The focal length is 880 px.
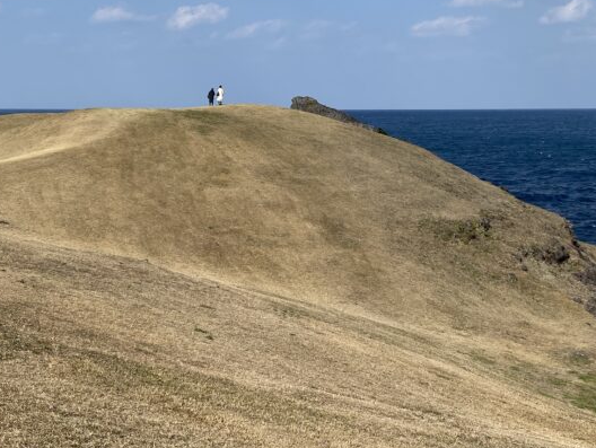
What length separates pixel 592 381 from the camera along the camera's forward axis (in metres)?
32.9

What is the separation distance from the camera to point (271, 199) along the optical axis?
151 feet

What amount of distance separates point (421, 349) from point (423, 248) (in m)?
13.3

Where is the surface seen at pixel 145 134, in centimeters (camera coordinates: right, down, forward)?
(-892, -520, 5121)

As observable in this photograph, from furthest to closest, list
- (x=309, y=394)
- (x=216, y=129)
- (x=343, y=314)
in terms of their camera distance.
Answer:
(x=216, y=129), (x=343, y=314), (x=309, y=394)

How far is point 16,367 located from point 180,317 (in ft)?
27.7

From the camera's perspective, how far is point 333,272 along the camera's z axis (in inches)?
1588

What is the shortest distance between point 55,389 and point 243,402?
4.15 meters

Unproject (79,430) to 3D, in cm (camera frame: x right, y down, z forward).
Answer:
(-396, 374, 1603)

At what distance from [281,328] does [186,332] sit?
4417mm

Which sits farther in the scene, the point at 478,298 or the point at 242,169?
the point at 242,169

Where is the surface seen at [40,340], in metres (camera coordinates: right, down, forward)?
(-6.06, 2.73, 20.77)

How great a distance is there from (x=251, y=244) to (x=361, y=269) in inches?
208

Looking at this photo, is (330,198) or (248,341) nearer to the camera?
(248,341)

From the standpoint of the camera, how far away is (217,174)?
47654 millimetres

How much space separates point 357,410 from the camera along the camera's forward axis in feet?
69.6

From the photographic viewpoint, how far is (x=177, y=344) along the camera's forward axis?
23.5 meters

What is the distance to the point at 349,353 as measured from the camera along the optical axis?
27347 millimetres

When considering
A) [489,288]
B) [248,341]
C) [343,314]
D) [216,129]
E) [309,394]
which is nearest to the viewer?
[309,394]

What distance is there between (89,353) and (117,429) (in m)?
4.34

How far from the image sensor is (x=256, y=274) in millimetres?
38508

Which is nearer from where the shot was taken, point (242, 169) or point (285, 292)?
point (285, 292)

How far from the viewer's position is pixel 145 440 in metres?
16.3
